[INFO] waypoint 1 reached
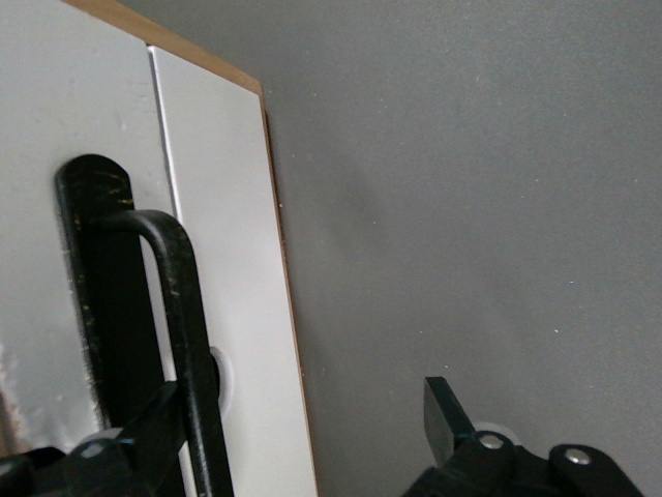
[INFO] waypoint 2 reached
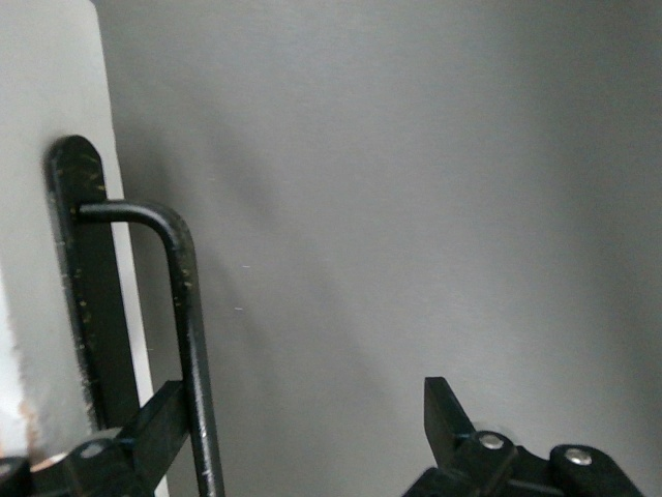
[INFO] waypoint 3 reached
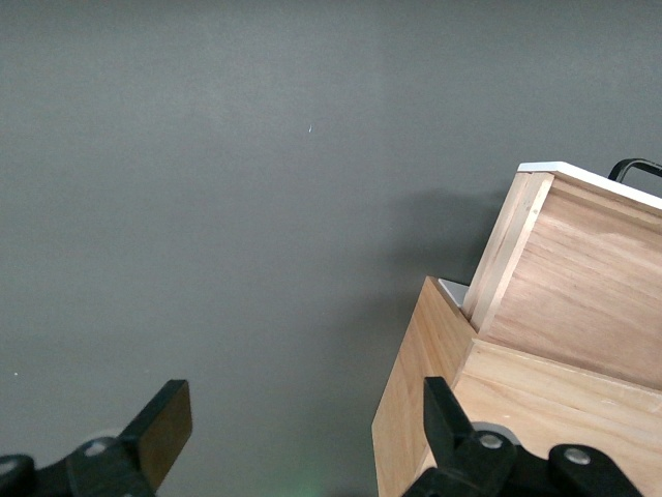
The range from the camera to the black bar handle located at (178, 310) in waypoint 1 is 0.139 meters.
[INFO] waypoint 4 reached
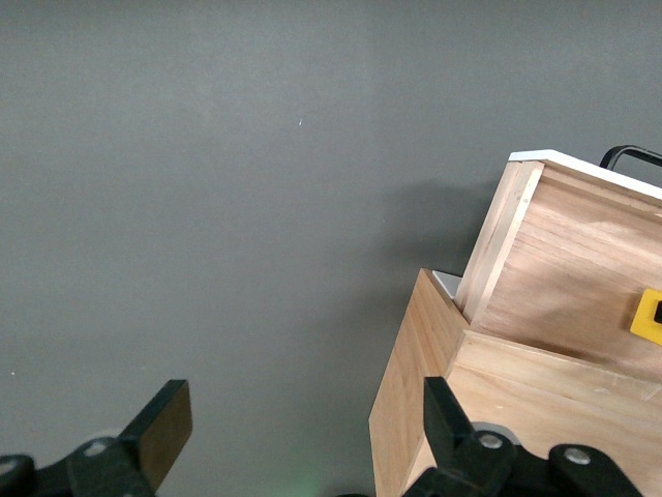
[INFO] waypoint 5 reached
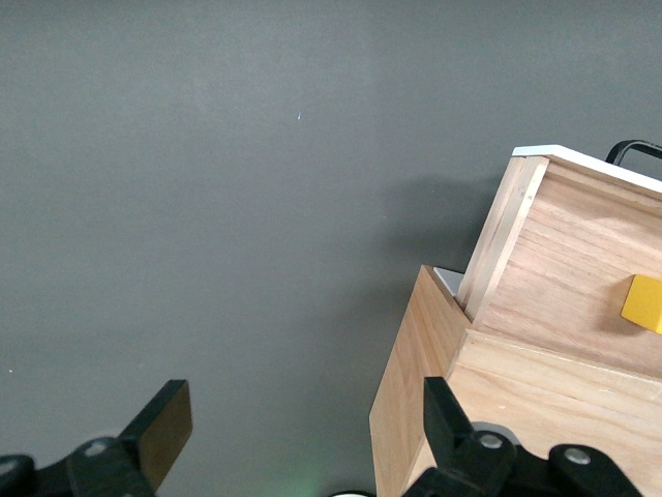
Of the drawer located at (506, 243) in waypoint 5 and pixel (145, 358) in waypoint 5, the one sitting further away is pixel (145, 358) in waypoint 5.
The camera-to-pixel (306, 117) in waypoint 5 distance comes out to 0.503 meters.
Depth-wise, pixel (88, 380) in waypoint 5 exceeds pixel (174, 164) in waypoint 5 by 0.092 meters.
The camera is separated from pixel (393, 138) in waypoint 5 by 0.508 meters.
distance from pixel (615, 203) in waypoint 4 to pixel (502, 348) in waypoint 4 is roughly 0.186 meters
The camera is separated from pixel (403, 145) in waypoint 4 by 0.519 meters.
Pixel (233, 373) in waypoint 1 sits 0.209 meters from the camera.
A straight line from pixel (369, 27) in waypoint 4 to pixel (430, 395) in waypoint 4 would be 0.474 meters long.
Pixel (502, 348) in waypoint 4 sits 0.358 meters from the camera.
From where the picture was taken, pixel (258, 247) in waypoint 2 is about 0.289 meters away.
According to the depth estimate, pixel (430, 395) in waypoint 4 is 0.138 meters from the camera.
